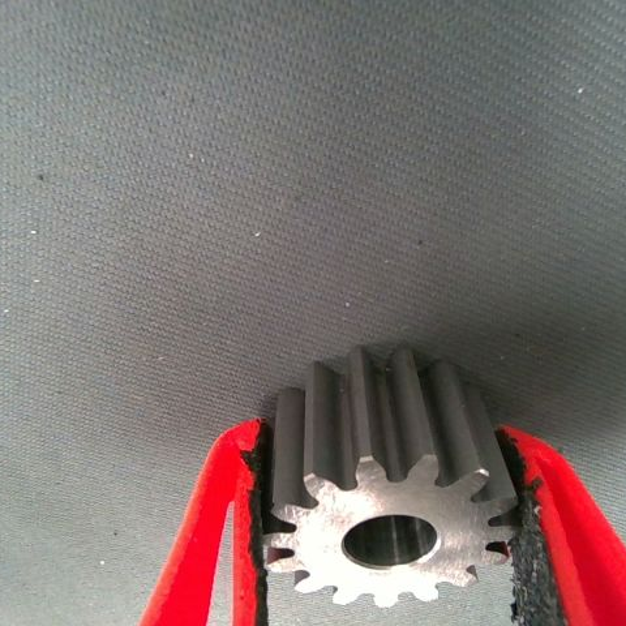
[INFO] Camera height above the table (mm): 69
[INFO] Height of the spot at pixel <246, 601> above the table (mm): 35
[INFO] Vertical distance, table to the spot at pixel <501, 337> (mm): 0
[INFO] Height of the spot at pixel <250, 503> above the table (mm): 21
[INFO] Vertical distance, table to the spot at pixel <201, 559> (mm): 33
